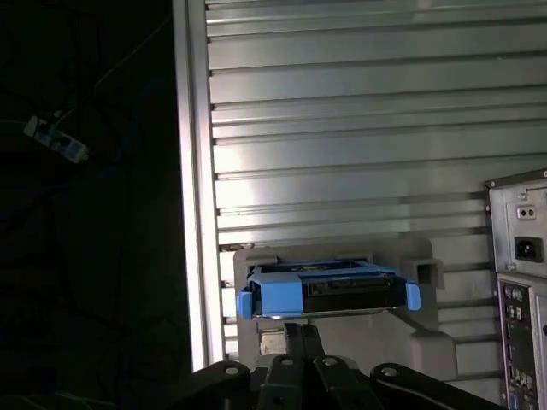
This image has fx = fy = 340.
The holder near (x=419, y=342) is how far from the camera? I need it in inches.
9.0 in
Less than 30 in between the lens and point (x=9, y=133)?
no
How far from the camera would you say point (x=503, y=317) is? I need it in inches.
13.9 in
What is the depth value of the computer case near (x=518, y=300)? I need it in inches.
13.1 in
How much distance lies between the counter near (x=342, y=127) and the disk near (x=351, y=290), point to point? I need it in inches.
8.7 in
